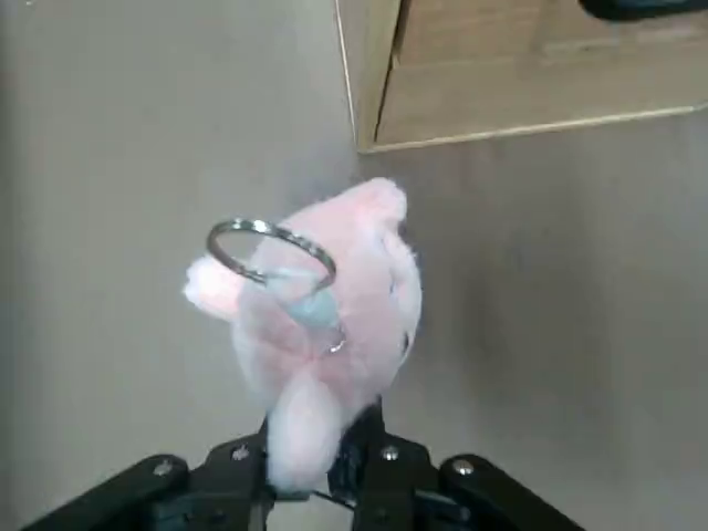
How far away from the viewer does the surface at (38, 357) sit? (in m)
about 0.39 meters
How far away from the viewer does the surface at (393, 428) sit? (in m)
about 0.40 meters
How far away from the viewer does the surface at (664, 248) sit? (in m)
about 0.41 meters
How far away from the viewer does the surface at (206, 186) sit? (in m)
about 0.40 meters
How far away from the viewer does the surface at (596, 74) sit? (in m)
about 0.31 meters
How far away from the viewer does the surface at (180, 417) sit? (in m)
about 0.39 meters
